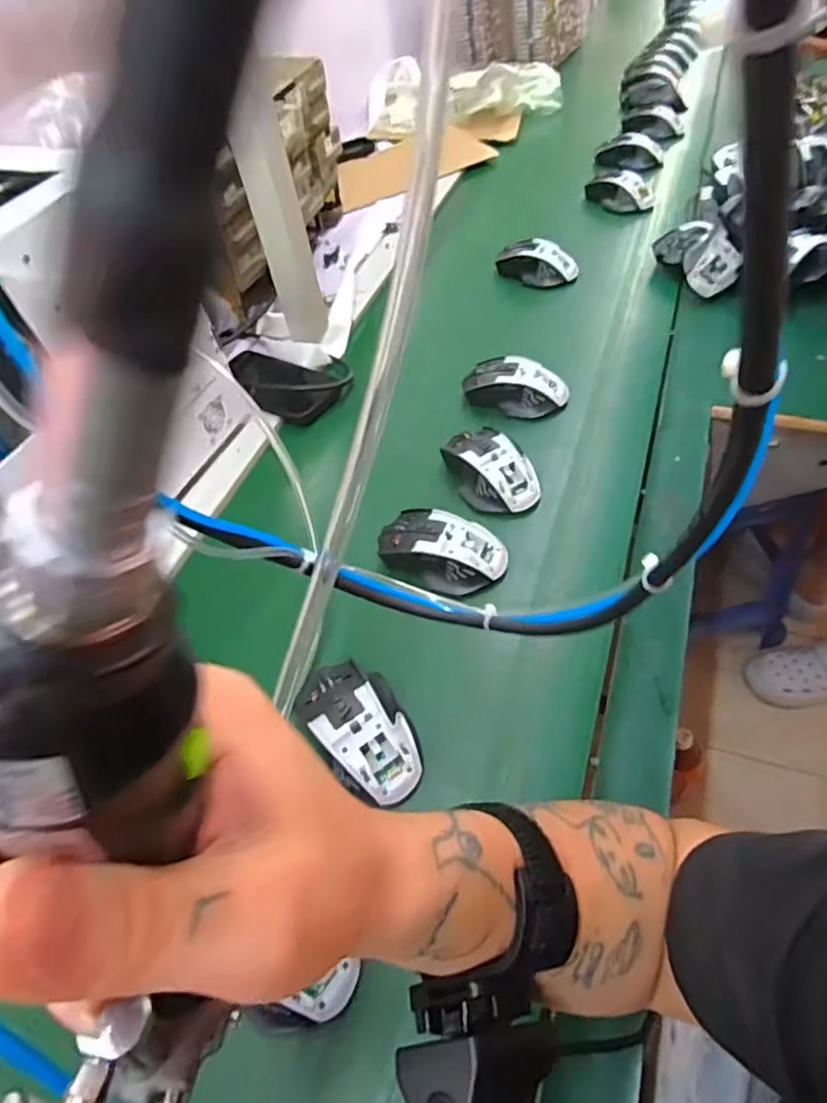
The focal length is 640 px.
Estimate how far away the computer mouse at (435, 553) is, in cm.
57.7
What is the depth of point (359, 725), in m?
0.451
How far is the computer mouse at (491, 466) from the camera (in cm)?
63.7
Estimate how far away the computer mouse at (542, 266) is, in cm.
89.1
